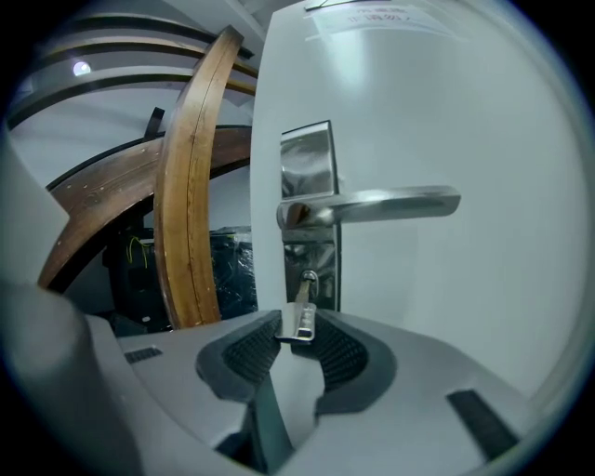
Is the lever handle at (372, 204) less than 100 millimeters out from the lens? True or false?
True.
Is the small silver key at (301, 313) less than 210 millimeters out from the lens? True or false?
True.
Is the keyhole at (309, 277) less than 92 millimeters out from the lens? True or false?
False.
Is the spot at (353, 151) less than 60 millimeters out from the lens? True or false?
False.
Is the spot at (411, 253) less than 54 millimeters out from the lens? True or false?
False.
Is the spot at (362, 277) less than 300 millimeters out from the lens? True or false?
True.
